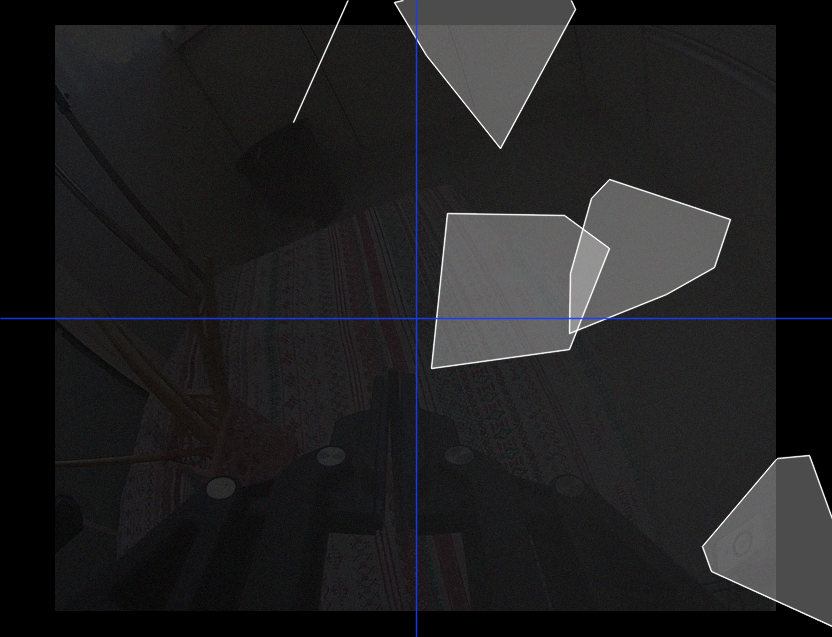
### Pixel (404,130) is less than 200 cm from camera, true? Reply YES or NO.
YES

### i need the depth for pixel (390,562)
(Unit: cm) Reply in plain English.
Estimated at 23.1 cm.

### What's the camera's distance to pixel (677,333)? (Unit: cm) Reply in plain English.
50.2 cm.

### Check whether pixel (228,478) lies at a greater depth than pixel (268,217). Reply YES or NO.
NO

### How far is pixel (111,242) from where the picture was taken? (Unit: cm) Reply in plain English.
I'd say 52.4 cm.

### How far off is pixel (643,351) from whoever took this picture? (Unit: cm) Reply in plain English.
About 51.3 cm.

